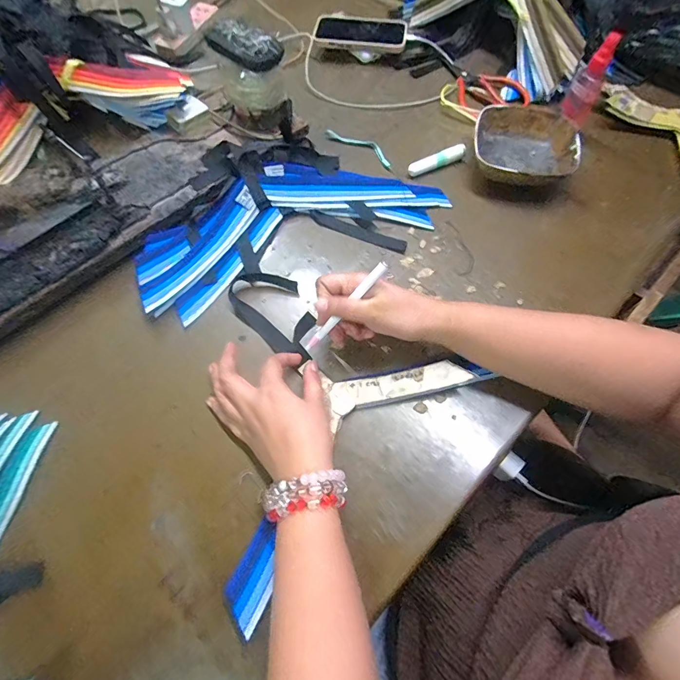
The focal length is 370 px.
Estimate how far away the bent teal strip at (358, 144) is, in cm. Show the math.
Edge pixels: (325, 131), (392, 166)
True size across the view ~ 10.9 cm
Apparent size = sqrt((392 - 325)**2 + (166 - 131)**2) = 76 px
Distance from the camera = focal length * true size / apparent size = 370 * 10.9 / 76 = 53.1 cm
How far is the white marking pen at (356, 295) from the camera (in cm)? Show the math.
Edge pixels: (304, 347), (387, 266)
True size across the view ~ 10.8 cm
Apparent size = sqrt((387 - 304)**2 + (347 - 266)**2) = 116 px
Distance from the camera = focal length * true size / apparent size = 370 * 10.8 / 116 = 34.4 cm
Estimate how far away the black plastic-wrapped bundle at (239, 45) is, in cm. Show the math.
Edge pixels: (209, 27), (280, 63)
True size across the view ~ 9.5 cm
Apparent size = sqrt((280 - 209)**2 + (63 - 27)**2) = 80 px
Distance from the camera = focal length * true size / apparent size = 370 * 9.5 / 80 = 43.9 cm
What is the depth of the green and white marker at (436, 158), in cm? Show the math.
Edge pixels: (407, 173), (466, 149)
True size across the view ~ 8.6 cm
Apparent size = sqrt((466 - 407)**2 + (173 - 149)**2) = 64 px
Distance from the camera = focal length * true size / apparent size = 370 * 8.6 / 64 = 49.7 cm
